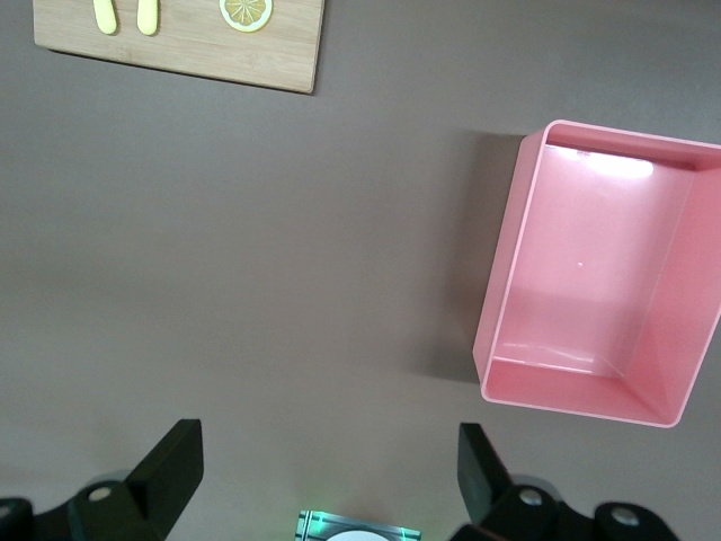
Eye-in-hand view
Distance of pixel (595, 446) from the lens? Report lengths in centimeters. Answer in JSON.

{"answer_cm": 64.1}

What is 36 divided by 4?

It is 9

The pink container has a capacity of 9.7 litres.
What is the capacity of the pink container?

9.7 litres

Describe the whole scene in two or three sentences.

The camera looks down on a plain grey surface, with an empty pink rectangular container on the right and a light wooden board with yellow shapes and a citrus slice at the top left. Two black gripper fingers come in from the bottom edge. Between them, a shiny teal object with a white round part is partly visible.

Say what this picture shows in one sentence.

A robot gripper's two black fingers reach over a grey surface with an empty pink bin on the right and part of a wooden board at the top left.

At what distance from the camera does pixel (231, 393) appear? Report lengths in centimeters. Answer in JSON.

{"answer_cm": 64.0}

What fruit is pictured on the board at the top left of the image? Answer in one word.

Lemon

At what distance from the camera does pixel (100, 99) appear? Report lengths in centimeters. Answer in JSON.

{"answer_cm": 54.1}

Give me the range from the camera to the bin at pixel (498, 306). Report lengths in centimeters. Answer in JSON.

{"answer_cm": 50.1}

